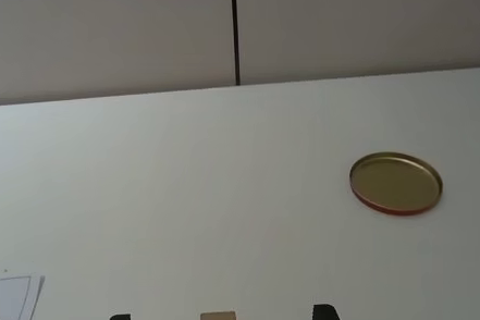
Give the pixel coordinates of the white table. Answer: column 135, row 189
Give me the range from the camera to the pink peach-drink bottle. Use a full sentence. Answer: This image doesn't seem to have a pink peach-drink bottle in it.
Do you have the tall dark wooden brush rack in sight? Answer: nope
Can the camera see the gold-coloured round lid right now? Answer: yep
